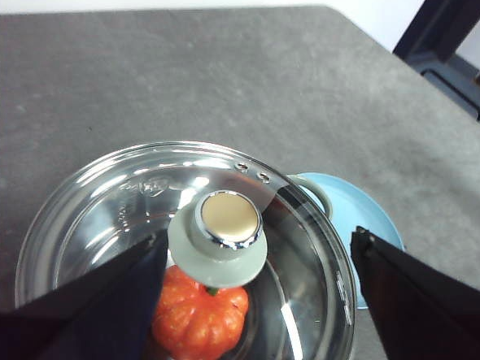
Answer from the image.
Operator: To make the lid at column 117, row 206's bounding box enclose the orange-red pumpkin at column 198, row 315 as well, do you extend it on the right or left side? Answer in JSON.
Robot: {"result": "right"}
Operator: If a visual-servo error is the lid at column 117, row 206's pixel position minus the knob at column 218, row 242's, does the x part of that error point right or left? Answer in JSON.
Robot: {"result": "left"}
